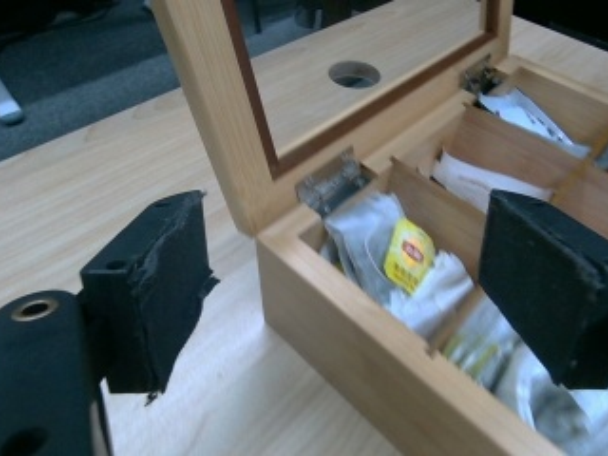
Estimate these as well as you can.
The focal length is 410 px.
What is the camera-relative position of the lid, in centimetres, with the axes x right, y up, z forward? [-0.6, 10.9, 36.0]
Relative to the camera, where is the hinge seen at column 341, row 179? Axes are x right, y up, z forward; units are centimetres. [1.1, 2.3, 19.4]
